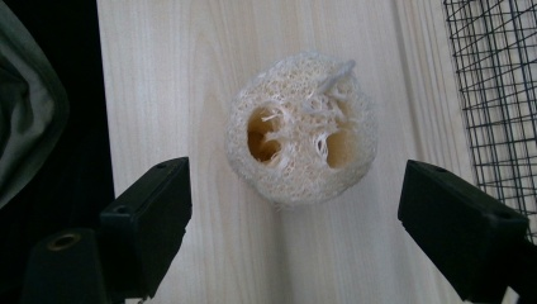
**How wide does the hand have to open to take the loofah sponge?
A) 20.8 cm
B) 11.2 cm
C) 3.3 cm
D) 6.1 cm**
D) 6.1 cm

**depth from camera for the loofah sponge
A) 1.3 cm
B) 11.0 cm
C) 5.4 cm
D) 2.6 cm**
B) 11.0 cm

